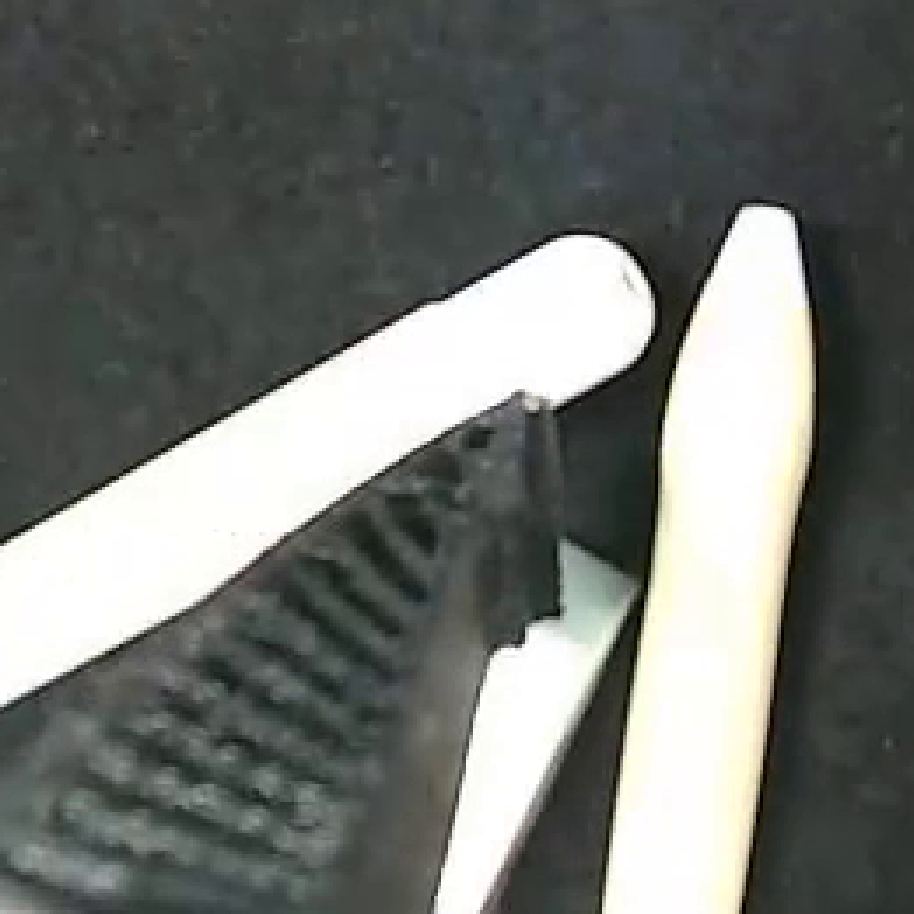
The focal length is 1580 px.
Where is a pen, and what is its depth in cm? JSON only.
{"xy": [719, 639], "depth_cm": 13.1}
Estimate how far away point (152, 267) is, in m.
0.145
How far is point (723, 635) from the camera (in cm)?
13.1
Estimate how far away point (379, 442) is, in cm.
13.5
